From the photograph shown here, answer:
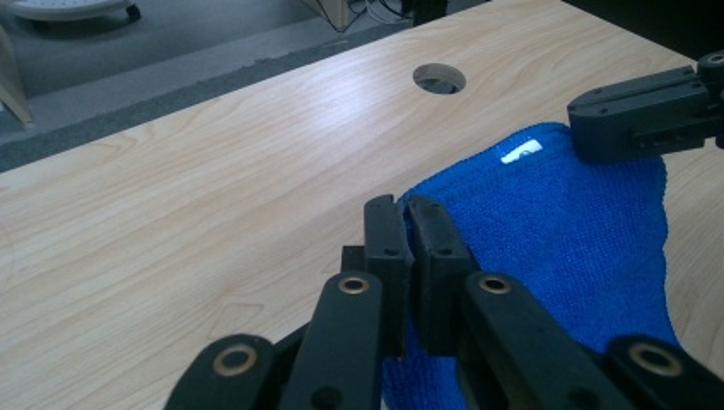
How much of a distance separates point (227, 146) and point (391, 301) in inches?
9.20

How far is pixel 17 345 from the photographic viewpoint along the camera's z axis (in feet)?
0.605

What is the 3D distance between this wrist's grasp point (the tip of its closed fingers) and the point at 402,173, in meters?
0.158

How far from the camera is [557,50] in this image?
0.383m

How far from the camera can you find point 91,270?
0.210m

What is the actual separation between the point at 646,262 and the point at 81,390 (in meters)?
0.257

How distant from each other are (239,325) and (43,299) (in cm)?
10.9

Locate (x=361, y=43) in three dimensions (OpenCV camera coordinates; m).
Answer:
(-0.007, -0.645, 1.476)

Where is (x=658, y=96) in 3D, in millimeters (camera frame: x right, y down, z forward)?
(103, -38, 128)

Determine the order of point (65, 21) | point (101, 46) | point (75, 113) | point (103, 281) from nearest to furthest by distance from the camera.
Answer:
1. point (103, 281)
2. point (75, 113)
3. point (101, 46)
4. point (65, 21)

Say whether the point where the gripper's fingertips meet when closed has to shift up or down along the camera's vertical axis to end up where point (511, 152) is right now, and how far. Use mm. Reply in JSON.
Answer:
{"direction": "up", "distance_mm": 26}

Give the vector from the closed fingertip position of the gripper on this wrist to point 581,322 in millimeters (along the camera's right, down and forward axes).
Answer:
(74, 38, 28)

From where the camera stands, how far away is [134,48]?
1376mm

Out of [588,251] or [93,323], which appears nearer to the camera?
[588,251]

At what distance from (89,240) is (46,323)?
0.168 ft

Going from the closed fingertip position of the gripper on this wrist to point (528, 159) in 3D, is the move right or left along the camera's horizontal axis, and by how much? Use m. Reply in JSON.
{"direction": "right", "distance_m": 0.050}

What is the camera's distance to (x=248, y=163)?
26.7cm

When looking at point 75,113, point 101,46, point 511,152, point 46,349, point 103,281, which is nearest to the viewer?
point 511,152

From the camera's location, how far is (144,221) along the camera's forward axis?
23.3 cm

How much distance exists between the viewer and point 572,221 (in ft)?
0.442

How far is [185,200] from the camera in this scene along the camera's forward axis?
0.800 ft

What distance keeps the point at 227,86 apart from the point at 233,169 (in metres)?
1.132

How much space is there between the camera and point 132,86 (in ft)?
4.074

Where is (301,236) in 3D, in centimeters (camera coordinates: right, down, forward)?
(-3.8, 2.0, 23.1)

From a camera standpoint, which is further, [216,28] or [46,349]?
[216,28]

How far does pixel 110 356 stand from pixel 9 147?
1.254 m

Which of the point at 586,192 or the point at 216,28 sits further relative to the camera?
the point at 216,28
